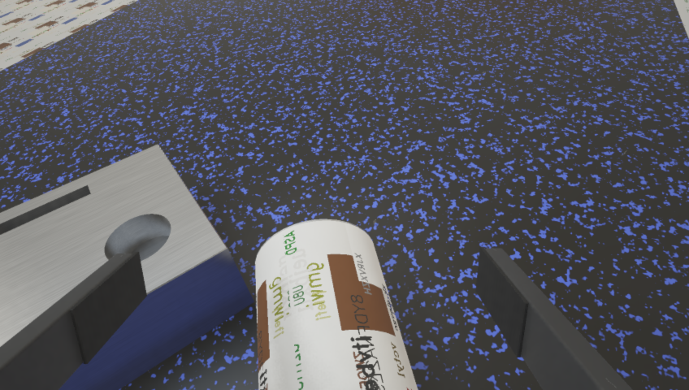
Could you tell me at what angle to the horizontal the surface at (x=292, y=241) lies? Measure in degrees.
16
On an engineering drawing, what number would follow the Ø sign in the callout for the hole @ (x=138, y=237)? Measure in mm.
35
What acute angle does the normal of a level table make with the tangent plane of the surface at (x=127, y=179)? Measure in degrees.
90
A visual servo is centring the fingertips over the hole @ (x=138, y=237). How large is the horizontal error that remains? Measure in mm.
126
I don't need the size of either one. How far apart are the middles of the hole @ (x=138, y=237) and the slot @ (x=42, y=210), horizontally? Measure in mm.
75
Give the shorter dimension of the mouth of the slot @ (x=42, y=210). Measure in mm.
11
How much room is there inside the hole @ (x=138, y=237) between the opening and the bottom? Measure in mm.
20
